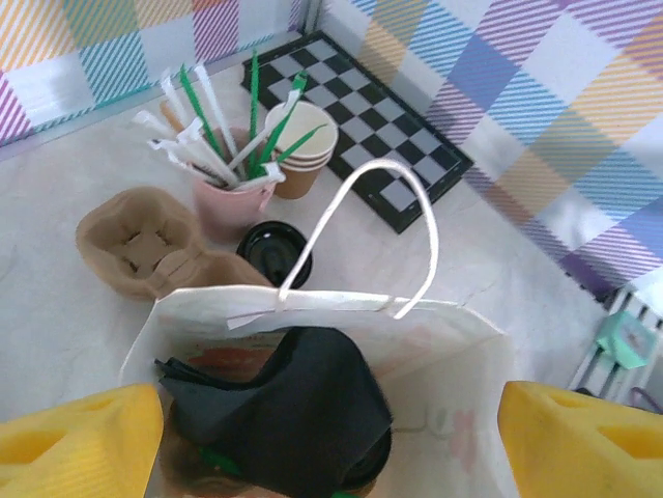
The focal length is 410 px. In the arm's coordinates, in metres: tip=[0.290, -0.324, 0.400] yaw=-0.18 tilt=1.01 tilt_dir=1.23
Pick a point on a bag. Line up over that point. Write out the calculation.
Bag: pixel (456, 394)
Spot straight below the gripper: (237, 470)
Gap right in the image ~ 0.145 m
Gap up in the image ~ 0.045 m
Image right, in the arm's axes = (cos(yaw), sin(yaw)) = (cos(-0.18), sin(-0.18)) = (0.984, -0.179)
Image up, in the arm's axes = (-sin(yaw), cos(yaw)) = (0.179, 0.984)
Move = gap right * image right + gap up * image up = 0.145 * (0.984, -0.179) + 0.045 * (0.179, 0.984) = (0.151, 0.018) m
New position = tip + move = (0.290, -0.324) + (0.151, 0.018) = (0.441, -0.306) m
Distance to move = sqrt(0.151**2 + 0.018**2) = 0.152 m
Lined up before moving (within 0.02 m)? 0.152 >= 0.02, so no
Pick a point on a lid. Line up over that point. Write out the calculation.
Lid: pixel (275, 250)
Spot straight below the gripper: (237, 470)
Gap right in the image ~ 0.021 m
Gap up in the image ~ 0.241 m
Image right, in the arm's axes = (cos(yaw), sin(yaw)) = (cos(-0.18), sin(-0.18)) = (0.984, -0.179)
Image up, in the arm's axes = (-sin(yaw), cos(yaw)) = (0.179, 0.984)
Move = gap right * image right + gap up * image up = 0.021 * (0.984, -0.179) + 0.241 * (0.179, 0.984) = (0.064, 0.233) m
New position = tip + move = (0.290, -0.324) + (0.064, 0.233) = (0.354, -0.091) m
Distance to move = sqrt(0.064**2 + 0.233**2) = 0.242 m
Lined up before moving (within 0.02 m)? 0.242 >= 0.02, so no
